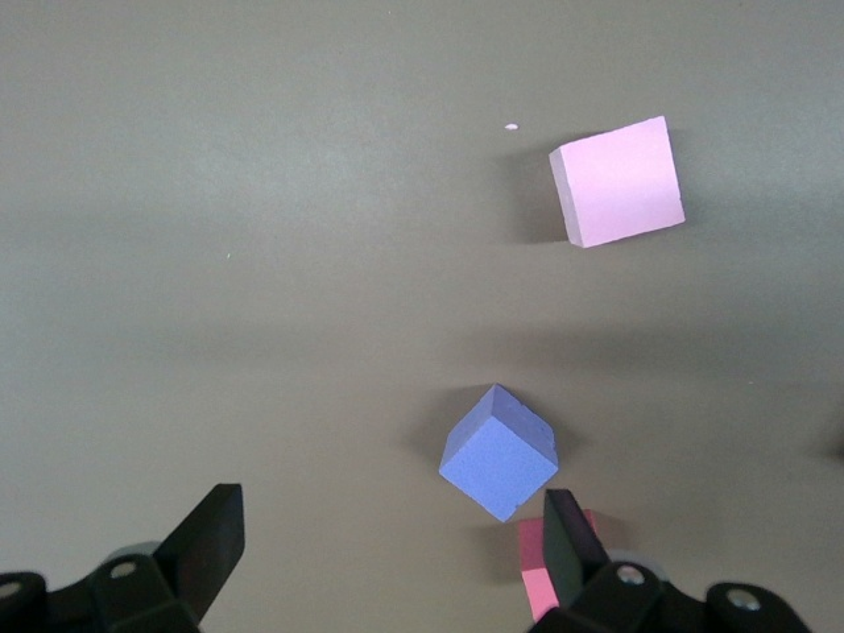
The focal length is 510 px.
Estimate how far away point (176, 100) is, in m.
0.378
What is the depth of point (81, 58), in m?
0.379
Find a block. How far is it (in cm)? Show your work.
Location: (613, 177)
Opposite edges: (605, 133), (631, 235)
Size in pixels = sqrt((631 - 605)^2 + (235 - 133)^2) = 105 px
Physical size: about 6.1 cm
Distance = focal length * physical size / size in pixels = 510 * 6.1 / 105 = 29.6 cm
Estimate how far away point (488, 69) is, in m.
0.345
